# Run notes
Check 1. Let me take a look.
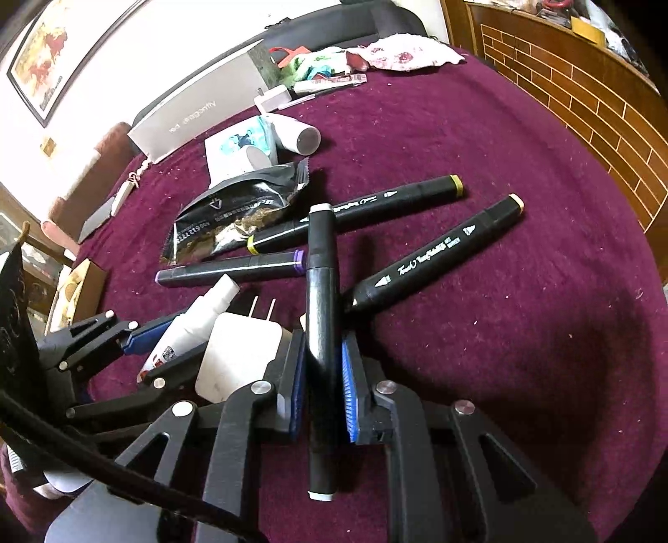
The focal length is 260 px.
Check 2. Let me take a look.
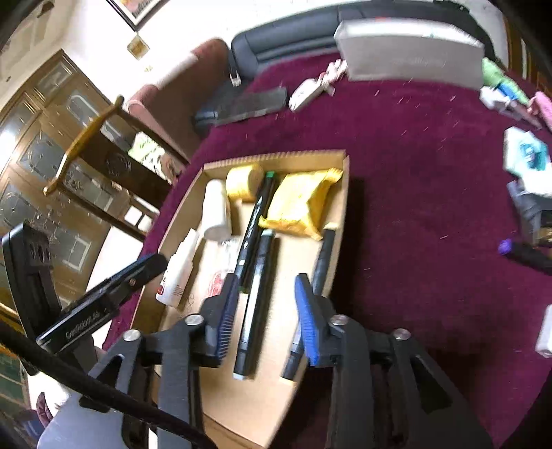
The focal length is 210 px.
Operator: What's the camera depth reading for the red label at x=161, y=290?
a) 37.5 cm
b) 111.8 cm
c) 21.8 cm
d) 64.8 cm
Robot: c
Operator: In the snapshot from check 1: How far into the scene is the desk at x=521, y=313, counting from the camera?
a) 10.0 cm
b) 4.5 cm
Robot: a
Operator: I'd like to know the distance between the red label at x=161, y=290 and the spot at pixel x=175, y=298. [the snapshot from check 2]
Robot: 1.8 cm
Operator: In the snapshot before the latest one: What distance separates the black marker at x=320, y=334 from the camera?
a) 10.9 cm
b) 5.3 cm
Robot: a
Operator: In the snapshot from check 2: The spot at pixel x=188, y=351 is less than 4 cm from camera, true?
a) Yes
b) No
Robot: b
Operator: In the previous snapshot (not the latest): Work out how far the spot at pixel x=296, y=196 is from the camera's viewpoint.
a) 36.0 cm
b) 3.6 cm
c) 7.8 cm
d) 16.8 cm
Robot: d
